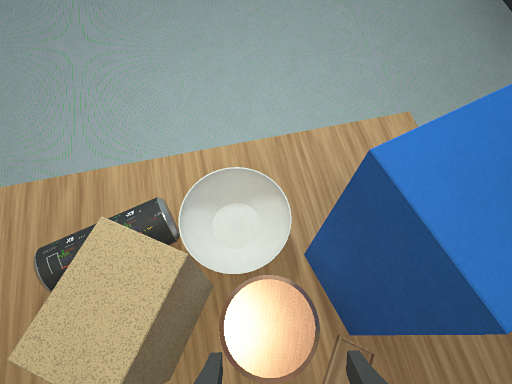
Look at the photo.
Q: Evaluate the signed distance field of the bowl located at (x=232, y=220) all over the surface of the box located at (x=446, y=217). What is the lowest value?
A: about 23 millimetres
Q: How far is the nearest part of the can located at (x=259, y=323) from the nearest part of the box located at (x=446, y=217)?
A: about 38 millimetres
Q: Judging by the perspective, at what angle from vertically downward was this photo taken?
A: about 24°
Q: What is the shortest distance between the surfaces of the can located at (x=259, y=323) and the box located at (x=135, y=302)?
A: about 30 millimetres
